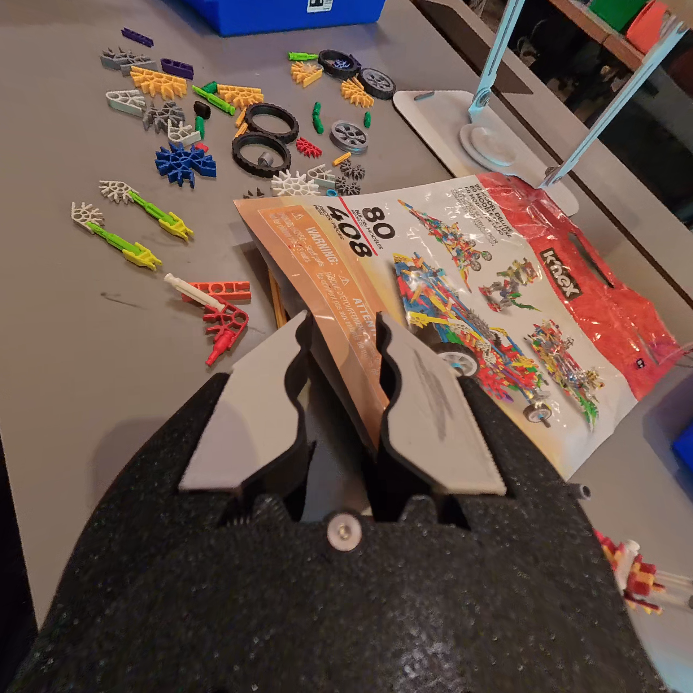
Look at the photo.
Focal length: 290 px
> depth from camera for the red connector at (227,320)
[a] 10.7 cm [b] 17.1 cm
[b]
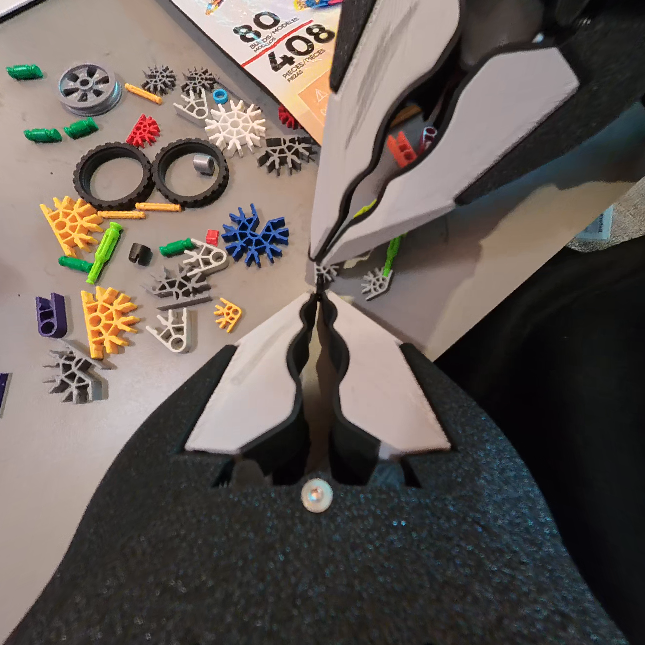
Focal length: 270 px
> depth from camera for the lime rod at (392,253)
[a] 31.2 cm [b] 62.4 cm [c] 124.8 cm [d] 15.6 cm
[d]
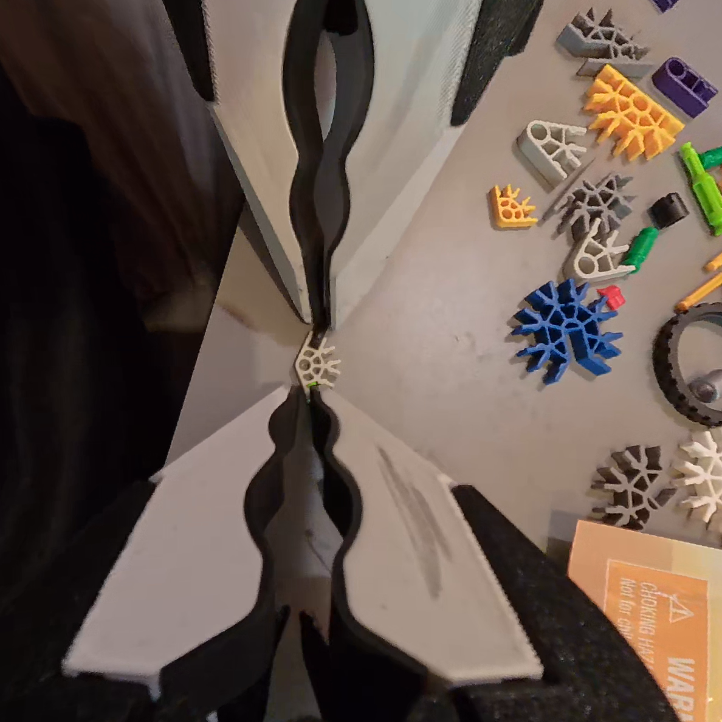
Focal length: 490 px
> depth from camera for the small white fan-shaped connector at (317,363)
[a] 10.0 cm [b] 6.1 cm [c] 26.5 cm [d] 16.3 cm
[d]
